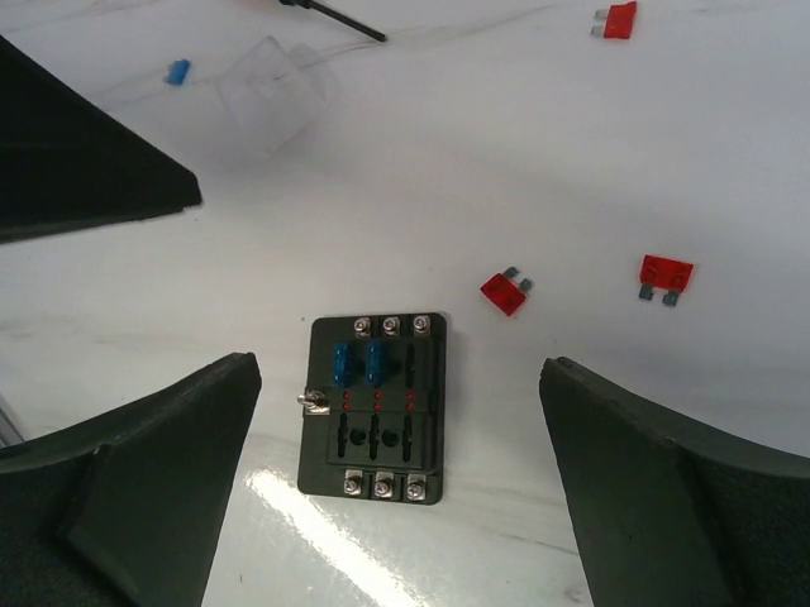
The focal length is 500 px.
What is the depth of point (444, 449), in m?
0.221
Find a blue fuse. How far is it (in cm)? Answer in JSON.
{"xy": [344, 357], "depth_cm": 21.9}
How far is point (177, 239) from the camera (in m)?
0.312
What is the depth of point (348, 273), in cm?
26.2
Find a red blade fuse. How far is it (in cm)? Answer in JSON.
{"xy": [667, 275], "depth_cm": 20.6}
